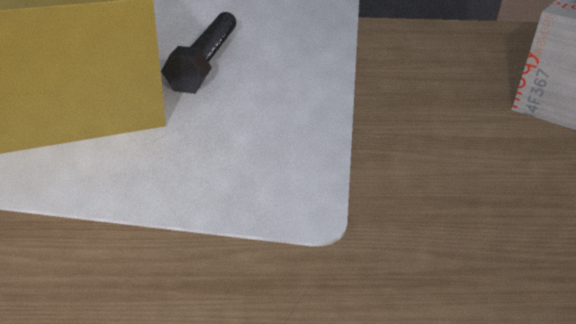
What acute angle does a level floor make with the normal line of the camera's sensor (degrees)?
34
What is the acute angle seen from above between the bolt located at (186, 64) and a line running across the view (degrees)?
80
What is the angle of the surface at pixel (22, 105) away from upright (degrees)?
0
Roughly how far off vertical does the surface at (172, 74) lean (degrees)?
0
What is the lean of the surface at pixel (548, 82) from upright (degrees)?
0
